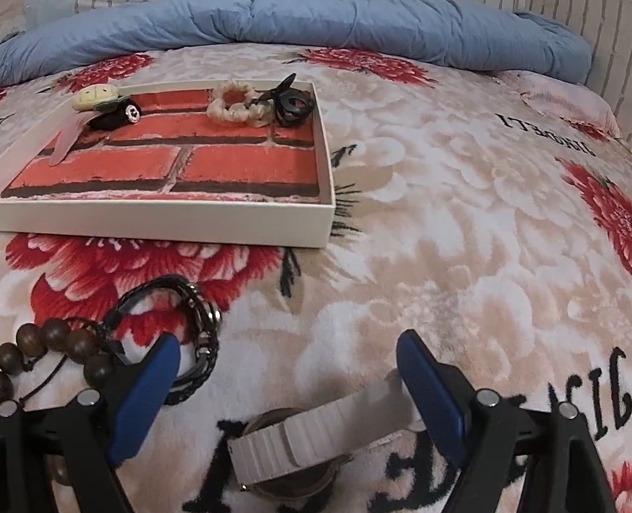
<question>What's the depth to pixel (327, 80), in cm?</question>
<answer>42.1 centimetres</answer>
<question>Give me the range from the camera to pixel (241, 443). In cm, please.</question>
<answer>10.6 centimetres</answer>
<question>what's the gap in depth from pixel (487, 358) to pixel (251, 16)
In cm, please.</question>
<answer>41.4 centimetres</answer>
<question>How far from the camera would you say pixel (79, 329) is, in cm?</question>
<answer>12.6 centimetres</answer>
